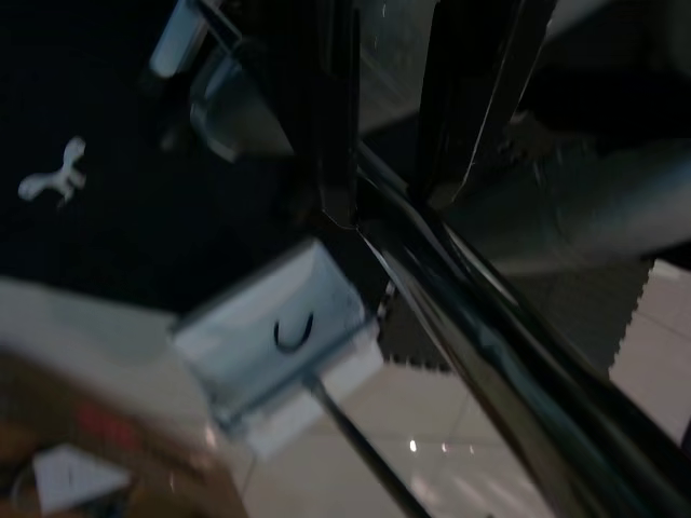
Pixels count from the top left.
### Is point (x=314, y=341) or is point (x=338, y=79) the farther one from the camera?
Point (x=314, y=341).

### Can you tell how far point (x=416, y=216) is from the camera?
9.0 cm.

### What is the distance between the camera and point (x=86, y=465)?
63.7 cm.

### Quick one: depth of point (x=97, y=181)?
59.2 cm.

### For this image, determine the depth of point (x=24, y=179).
55.0 cm.

